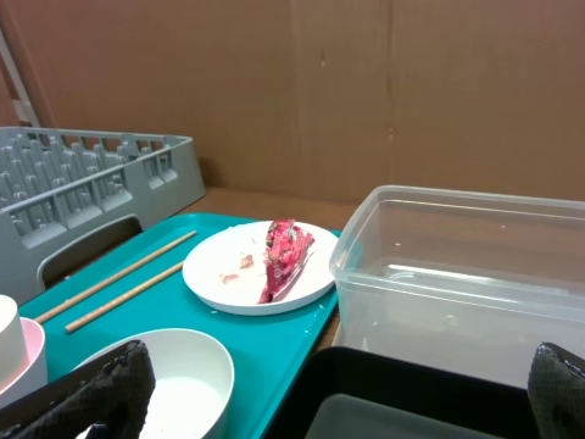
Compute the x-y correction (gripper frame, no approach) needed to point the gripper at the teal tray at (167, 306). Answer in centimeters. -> Move 18.2 cm left and 18.6 cm down.
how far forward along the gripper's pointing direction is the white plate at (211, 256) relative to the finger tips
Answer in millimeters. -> 341 mm.
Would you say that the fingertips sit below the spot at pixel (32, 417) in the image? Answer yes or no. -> No.
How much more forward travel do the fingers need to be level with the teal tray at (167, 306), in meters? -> Looks like 0.266 m.
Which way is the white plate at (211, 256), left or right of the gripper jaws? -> That's left.
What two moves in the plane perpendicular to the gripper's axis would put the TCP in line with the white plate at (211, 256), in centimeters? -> Go 15.6 cm left and 16.9 cm down.
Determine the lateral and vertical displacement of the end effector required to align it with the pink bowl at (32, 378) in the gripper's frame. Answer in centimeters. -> Move 22.3 cm left and 15.2 cm down.
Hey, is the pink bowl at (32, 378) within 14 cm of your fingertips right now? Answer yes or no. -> no
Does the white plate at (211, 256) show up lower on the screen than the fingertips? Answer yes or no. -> No.
